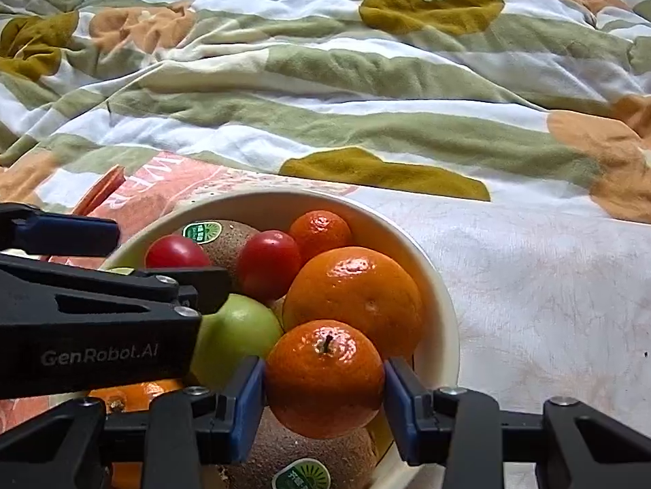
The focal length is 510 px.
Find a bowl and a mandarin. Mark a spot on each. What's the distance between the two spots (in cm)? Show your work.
Bowl: at (264, 208), depth ≈ 28.6 cm
Mandarin: at (359, 288), depth ≈ 20.8 cm
Offset in the image plane ≈ 6.1 cm
Depth offset = 28.6 - 20.8 = 7.8 cm
Straight-line distance = √(offset in the image plane² + depth offset²) = √(6.1² + 7.8²) = 9.9 cm
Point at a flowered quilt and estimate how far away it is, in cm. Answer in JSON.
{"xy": [639, 91], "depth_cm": 59.9}
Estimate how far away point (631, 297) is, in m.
0.242
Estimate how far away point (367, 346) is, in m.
0.137
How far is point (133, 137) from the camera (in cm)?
75.8
